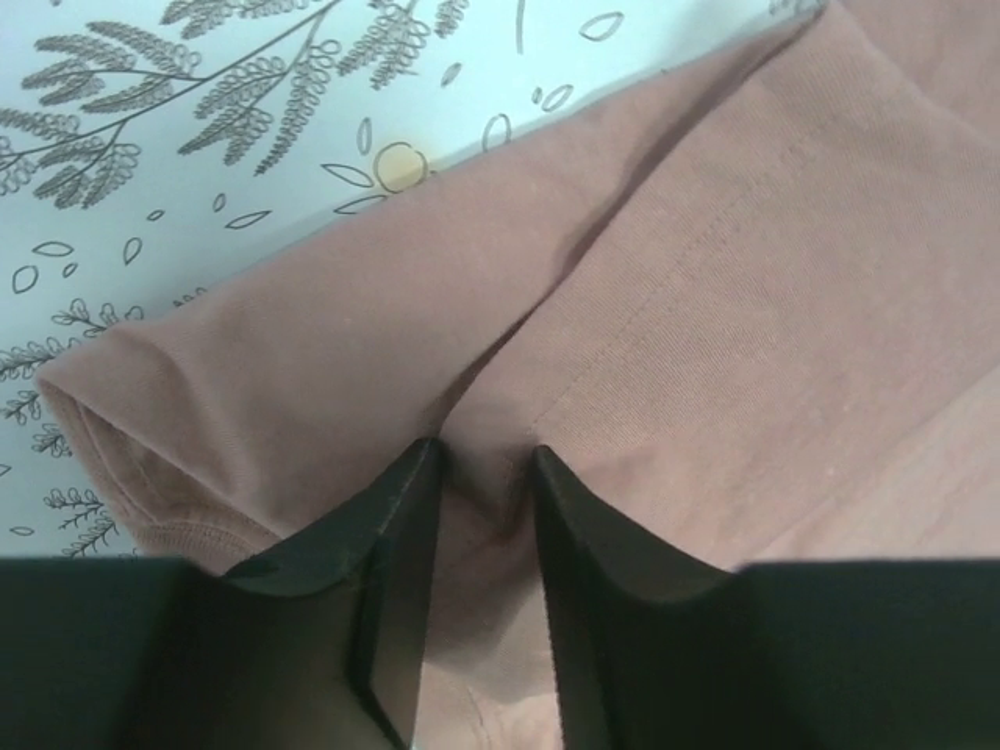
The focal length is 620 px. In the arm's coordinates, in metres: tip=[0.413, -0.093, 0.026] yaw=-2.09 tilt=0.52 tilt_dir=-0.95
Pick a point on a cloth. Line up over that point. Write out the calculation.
Cloth: pixel (657, 313)
Spot straight below the gripper: (482, 454)
Offset right in the picture ≈ 0.037 m
Offset up in the picture ≈ 0.035 m
Picture right, in the arm's axes = (cos(yaw), sin(yaw)) = (cos(-2.09), sin(-2.09)) = (-0.496, -0.868)
Picture up, in the arm's axes = (-sin(yaw), cos(yaw)) = (0.868, -0.496)
Move = offset right × picture right + offset up × picture up = 0.037 × (-0.496, -0.868) + 0.035 × (0.868, -0.496) = (0.012, -0.049) m
Target = tip + move = (0.413, -0.093) + (0.012, -0.049) = (0.425, -0.142) m
Distance to move = √(0.012² + (-0.049)²) = 0.050 m
Lined up before moving (within 0.02 m)? 0.050 ≥ 0.02, so no
